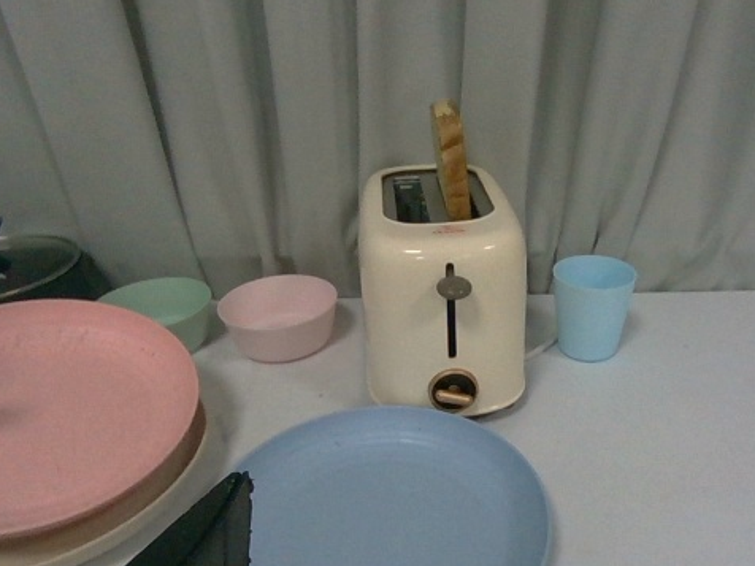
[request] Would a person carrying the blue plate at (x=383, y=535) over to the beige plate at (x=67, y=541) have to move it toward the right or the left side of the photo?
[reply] left
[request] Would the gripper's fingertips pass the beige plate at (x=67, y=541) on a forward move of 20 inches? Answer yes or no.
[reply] yes
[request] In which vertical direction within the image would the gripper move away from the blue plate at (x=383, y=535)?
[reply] up
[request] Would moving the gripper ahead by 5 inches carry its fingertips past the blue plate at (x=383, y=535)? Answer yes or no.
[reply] no
